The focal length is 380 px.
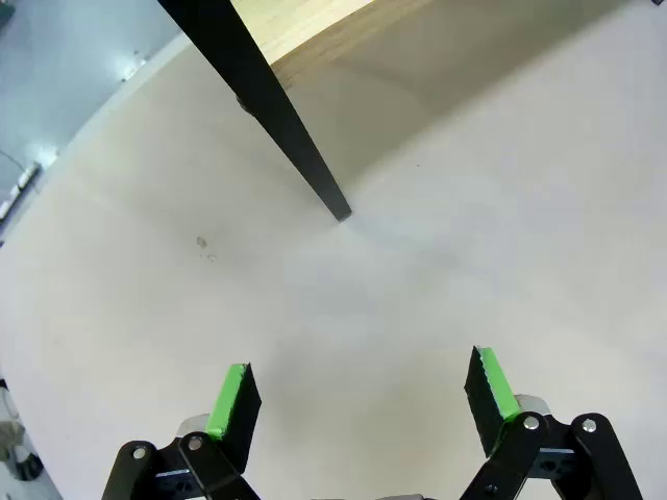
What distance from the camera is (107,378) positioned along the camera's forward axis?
26.1 cm

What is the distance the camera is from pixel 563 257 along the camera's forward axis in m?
0.22

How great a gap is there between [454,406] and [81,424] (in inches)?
12.29

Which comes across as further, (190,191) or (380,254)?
(190,191)

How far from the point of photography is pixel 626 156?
21.5 cm

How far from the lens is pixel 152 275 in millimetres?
262

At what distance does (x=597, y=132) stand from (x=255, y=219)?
0.26 metres

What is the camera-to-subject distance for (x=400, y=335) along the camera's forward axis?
0.23m

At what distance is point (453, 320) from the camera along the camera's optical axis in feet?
0.74

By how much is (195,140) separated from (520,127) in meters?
0.24

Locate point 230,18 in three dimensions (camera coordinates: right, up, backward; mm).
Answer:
(-22, 50, -66)

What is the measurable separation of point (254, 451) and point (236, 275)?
0.12 meters

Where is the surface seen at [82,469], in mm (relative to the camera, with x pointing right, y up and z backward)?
(-237, -202, -259)

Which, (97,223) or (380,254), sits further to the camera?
(97,223)

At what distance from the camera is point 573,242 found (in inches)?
8.58

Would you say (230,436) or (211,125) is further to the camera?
(211,125)

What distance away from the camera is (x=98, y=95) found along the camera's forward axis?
1.28 metres
